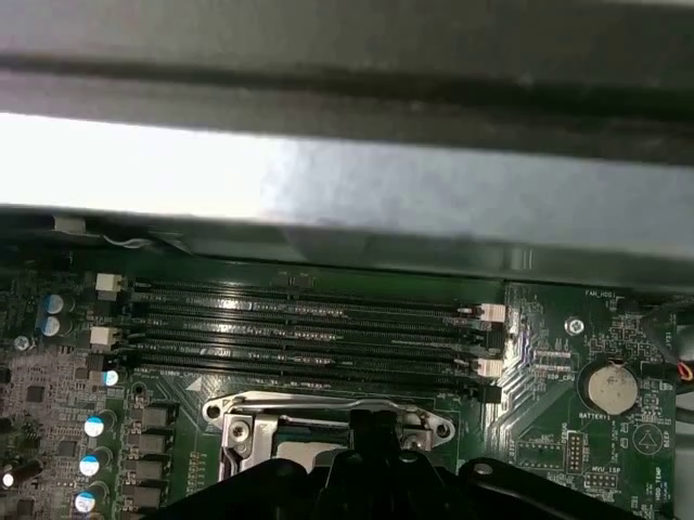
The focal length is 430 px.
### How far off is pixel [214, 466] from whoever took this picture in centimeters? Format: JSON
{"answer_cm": 17.3}

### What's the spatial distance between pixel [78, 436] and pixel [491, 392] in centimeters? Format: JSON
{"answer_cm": 16.6}

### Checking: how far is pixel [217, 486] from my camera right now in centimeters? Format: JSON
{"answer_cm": 9.7}

